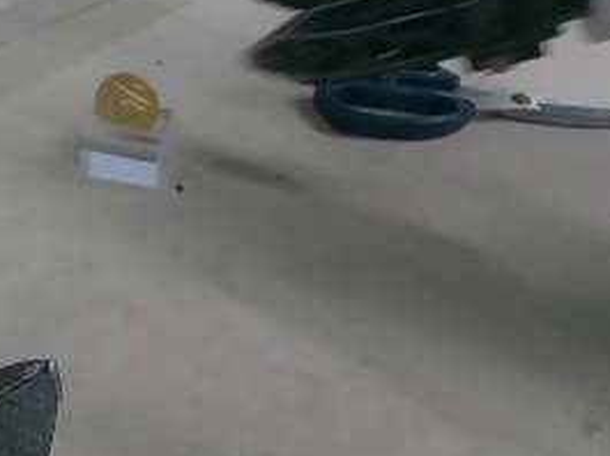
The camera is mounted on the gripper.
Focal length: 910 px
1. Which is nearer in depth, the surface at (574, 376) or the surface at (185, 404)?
the surface at (185, 404)
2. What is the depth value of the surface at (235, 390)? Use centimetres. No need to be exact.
~26 centimeters
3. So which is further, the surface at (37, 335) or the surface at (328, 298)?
the surface at (328, 298)
